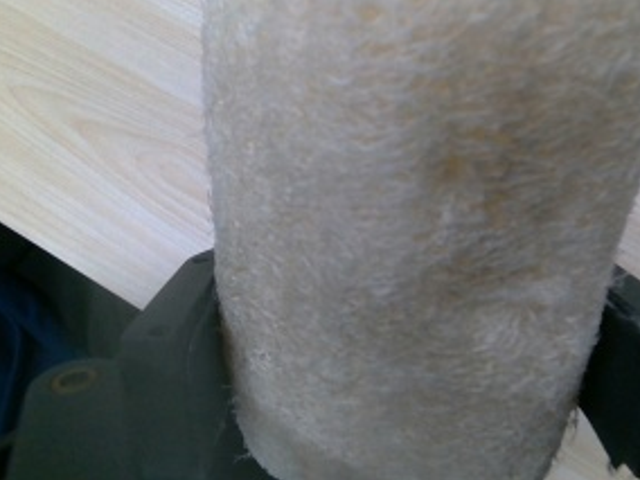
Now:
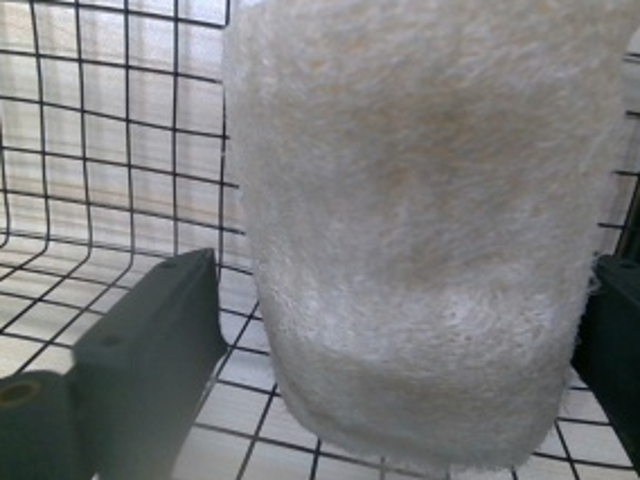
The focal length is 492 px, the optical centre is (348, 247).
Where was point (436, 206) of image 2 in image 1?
moved
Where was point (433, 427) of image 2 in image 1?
moved
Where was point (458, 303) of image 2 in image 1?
moved
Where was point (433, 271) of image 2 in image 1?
moved
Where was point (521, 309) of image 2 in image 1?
moved
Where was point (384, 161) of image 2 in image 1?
moved
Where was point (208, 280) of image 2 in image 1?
on the gripper
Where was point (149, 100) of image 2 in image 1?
out of view
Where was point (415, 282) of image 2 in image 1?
moved
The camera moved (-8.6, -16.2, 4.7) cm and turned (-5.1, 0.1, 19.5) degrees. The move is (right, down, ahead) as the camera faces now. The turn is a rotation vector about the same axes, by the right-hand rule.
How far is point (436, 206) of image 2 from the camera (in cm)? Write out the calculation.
Match in image 1: it moved, so can't triangulate
Depth: about 5.2 cm
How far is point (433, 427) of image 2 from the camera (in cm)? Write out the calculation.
Match in image 1: it moved, so can't triangulate
Depth: about 6.7 cm
